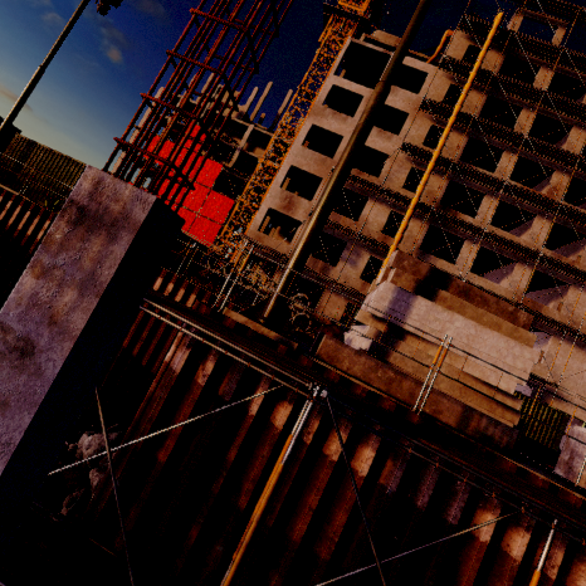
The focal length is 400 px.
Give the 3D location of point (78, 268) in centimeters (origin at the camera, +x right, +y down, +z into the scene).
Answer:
(-149, -18, 276)

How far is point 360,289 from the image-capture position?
30792 mm

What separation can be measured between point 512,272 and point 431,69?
58.4ft

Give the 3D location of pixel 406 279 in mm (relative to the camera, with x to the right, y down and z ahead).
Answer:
(3001, -388, 10704)

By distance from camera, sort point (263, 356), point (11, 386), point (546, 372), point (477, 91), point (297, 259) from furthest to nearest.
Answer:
1. point (477, 91)
2. point (546, 372)
3. point (297, 259)
4. point (263, 356)
5. point (11, 386)

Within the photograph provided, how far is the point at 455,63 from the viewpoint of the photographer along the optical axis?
3068 centimetres

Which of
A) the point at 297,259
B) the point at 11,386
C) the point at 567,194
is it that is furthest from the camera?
the point at 567,194

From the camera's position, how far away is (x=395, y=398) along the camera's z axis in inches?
316

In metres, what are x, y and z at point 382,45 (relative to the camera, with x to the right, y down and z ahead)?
(8.81, -24.29, 37.47)

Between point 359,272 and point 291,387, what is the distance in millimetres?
26248

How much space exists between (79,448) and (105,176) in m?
11.6

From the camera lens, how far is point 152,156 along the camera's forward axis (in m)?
2.85

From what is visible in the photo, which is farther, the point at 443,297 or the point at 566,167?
the point at 566,167

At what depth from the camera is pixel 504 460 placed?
21.9ft

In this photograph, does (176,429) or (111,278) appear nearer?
(111,278)

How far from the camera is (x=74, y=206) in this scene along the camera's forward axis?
2809 mm

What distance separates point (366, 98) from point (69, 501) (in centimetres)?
3280

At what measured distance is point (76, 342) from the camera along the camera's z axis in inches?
107

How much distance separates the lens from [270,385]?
23.0 ft

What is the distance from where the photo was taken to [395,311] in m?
10.2

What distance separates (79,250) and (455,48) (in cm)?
3879

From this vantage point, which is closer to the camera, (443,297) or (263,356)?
(263,356)

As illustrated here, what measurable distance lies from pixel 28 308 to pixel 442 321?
9.19m
